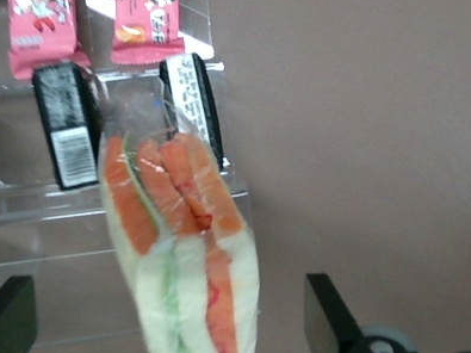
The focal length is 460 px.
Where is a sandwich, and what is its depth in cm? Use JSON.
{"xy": [180, 265], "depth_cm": 16.2}
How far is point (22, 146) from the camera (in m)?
0.401
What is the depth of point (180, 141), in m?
0.243
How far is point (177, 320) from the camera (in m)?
0.187
